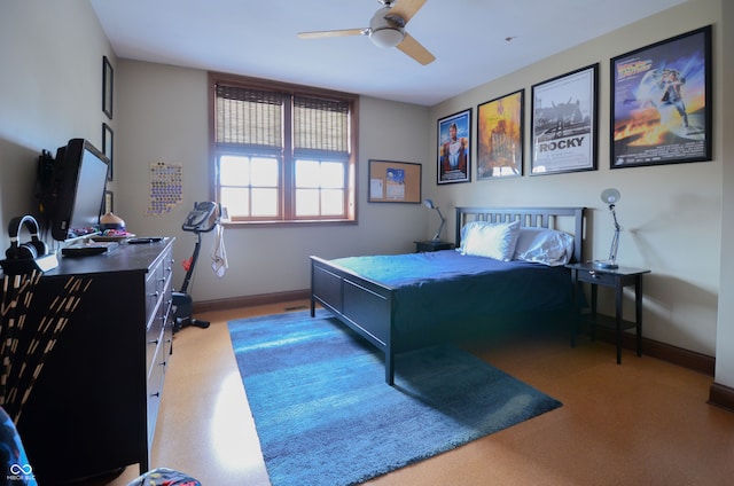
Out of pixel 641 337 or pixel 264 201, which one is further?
pixel 264 201

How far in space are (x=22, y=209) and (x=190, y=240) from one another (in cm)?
233

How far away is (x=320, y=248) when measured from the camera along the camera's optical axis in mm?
4613

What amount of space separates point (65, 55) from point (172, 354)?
7.08ft

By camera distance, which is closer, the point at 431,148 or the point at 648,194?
the point at 648,194

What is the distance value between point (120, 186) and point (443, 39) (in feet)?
11.5

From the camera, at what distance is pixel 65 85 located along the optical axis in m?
2.09

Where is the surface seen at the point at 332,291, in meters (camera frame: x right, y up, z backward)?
(-0.33, -0.45, -3.24)

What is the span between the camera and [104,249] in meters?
1.83

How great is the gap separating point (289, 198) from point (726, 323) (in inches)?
160

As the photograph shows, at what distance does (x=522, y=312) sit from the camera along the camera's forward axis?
294cm

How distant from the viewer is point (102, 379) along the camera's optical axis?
53.5 inches

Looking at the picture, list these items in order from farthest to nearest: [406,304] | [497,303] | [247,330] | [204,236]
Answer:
[204,236], [247,330], [497,303], [406,304]

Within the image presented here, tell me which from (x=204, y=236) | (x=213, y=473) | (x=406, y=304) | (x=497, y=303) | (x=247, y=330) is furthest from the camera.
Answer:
(x=204, y=236)

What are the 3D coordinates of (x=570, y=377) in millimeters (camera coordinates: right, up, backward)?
(1423, -942, -2434)

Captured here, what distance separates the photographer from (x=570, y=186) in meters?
3.38

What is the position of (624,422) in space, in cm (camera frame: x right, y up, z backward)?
(141, -98, -191)

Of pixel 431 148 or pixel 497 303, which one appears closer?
pixel 497 303

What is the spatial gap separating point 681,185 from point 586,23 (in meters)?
1.51

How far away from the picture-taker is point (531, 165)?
3713 mm

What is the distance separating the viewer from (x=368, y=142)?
4.80m

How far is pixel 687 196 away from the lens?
2.59 metres

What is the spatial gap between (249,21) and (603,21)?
2885 millimetres
